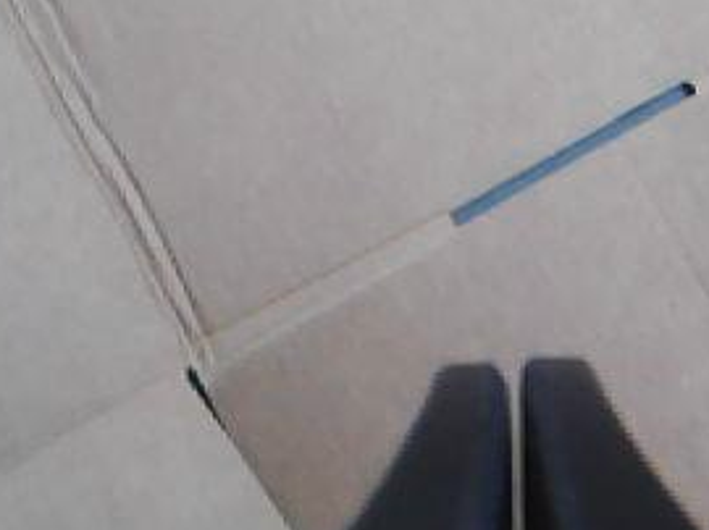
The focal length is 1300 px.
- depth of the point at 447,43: 272 mm
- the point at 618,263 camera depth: 270 mm
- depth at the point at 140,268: 271 mm
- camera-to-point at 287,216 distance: 271 mm
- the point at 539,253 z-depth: 270 mm
